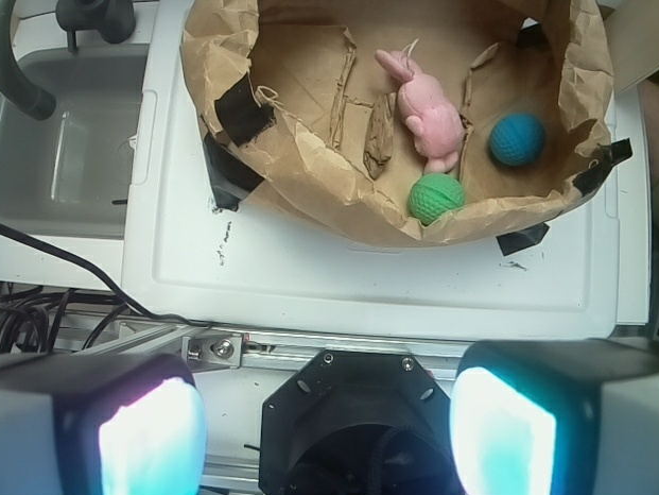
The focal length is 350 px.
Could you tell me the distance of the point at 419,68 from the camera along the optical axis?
264 mm

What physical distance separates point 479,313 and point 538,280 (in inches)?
2.23

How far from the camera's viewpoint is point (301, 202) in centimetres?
18.1

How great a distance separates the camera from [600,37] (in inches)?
7.31

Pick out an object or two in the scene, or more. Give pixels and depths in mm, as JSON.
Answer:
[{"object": "wood chip", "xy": [379, 141], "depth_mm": 271}, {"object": "bag", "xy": [311, 160], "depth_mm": 164}, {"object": "grey sink", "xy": [66, 141], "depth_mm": 351}]

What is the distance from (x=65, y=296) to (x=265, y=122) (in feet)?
0.833

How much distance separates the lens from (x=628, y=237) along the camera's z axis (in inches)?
11.31

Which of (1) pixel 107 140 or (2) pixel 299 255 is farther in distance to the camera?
(1) pixel 107 140

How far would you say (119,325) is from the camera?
0.904ft

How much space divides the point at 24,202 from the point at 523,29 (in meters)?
0.495

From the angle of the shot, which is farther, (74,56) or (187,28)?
(74,56)

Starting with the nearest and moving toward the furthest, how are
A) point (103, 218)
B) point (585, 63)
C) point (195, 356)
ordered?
1. point (585, 63)
2. point (195, 356)
3. point (103, 218)

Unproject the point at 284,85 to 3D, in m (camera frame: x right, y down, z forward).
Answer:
(-0.037, -0.134, 0.286)

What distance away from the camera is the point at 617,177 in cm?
29.1

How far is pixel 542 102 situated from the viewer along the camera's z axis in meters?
0.280

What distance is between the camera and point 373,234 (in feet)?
0.564

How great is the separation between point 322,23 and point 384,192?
0.507 ft

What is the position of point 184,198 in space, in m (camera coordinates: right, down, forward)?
(-0.119, -0.040, 0.280)
